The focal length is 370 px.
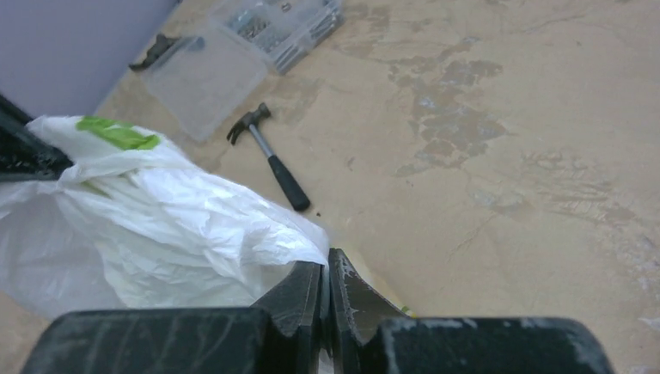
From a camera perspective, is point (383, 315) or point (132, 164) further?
point (132, 164)

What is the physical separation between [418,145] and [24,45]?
2.039ft

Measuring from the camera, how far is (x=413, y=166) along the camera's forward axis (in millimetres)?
380

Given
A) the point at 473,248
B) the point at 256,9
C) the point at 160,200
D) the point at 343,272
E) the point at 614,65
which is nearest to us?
the point at 343,272

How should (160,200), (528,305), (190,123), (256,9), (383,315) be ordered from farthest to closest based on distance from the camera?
(256,9) > (190,123) > (528,305) > (160,200) > (383,315)

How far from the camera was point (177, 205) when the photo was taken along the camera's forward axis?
16.4cm

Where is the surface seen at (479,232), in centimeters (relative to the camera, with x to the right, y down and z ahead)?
(13.2, 4.0, 32.6)

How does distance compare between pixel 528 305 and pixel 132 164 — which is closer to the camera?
pixel 132 164

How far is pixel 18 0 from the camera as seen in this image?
0.56 metres

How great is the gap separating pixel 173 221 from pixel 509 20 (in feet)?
1.46

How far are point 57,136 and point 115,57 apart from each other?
624 mm

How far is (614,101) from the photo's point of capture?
347 mm

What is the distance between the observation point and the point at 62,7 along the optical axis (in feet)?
2.01

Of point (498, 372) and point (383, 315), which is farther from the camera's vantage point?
point (383, 315)

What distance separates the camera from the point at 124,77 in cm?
65.0

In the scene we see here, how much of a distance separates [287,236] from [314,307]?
0.06 meters

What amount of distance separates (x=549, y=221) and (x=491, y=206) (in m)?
0.05

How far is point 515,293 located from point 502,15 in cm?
33.3

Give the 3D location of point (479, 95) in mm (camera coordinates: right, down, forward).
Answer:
(159, -98, 398)

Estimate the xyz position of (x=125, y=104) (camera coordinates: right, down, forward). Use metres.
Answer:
(-0.332, -0.134, 0.605)

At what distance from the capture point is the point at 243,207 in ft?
0.51

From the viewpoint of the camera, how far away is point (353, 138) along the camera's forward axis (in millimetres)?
421

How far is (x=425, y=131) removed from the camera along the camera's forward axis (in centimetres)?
39.5
